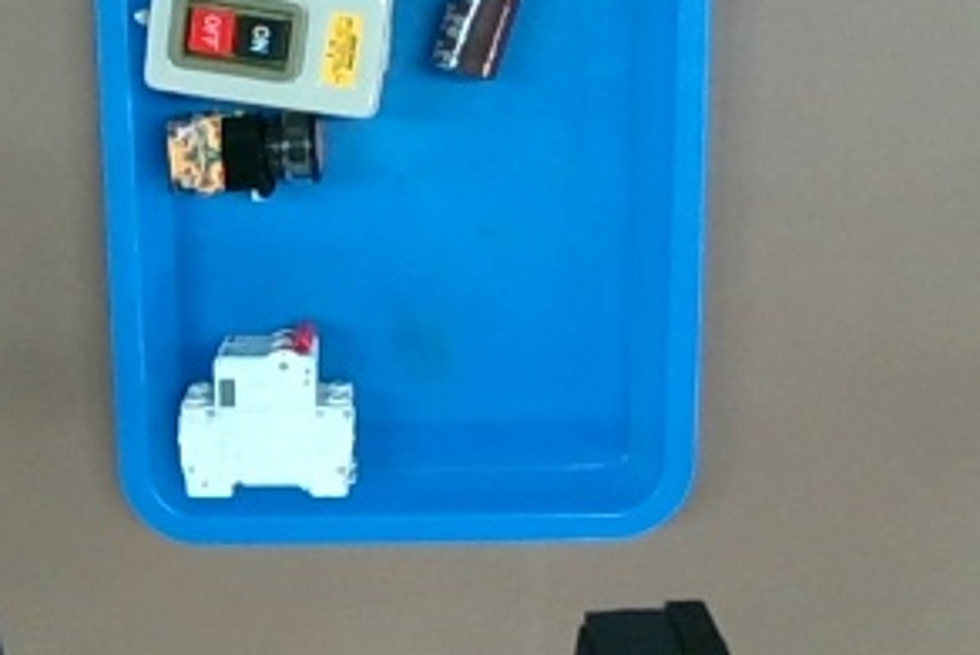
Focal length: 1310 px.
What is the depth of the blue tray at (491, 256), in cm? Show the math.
Actual span ≈ 26.2 cm
Opposite edges: (105, 174), (702, 166)
Apparent span = √((702 − 105)² + (174 − 166)²) = 597 px
Depth = focal length × actual span / apparent span = 1310 × 26.2 / 597 = 57.5 cm
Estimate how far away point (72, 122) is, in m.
0.598
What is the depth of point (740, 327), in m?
0.614
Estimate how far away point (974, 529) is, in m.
0.632
